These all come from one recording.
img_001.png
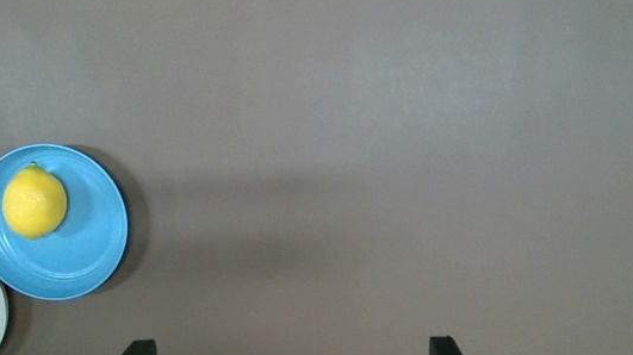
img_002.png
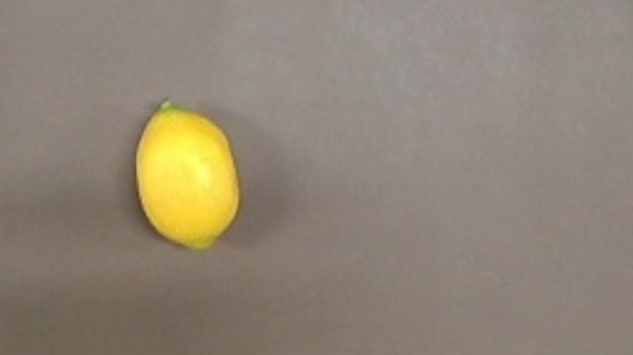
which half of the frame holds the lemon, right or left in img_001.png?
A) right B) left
B
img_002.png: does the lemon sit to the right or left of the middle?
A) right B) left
B
